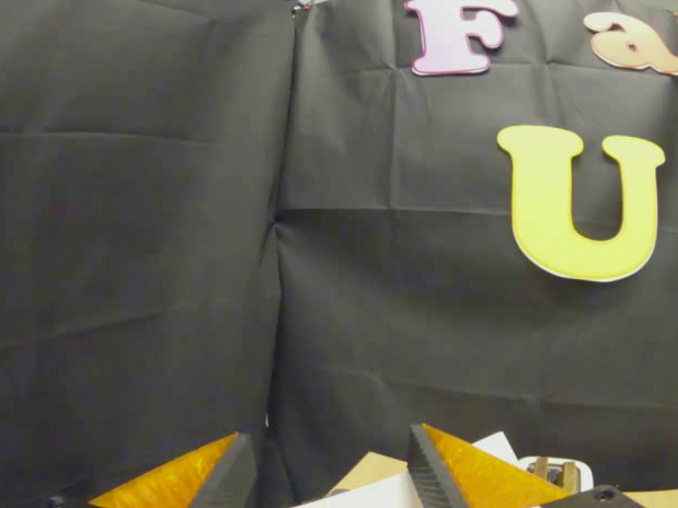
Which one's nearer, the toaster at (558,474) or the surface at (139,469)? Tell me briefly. It's the toaster at (558,474).
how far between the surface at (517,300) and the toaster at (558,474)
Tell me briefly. I'd say 0.393m.
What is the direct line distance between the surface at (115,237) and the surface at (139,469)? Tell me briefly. Estimated: 0.611m.
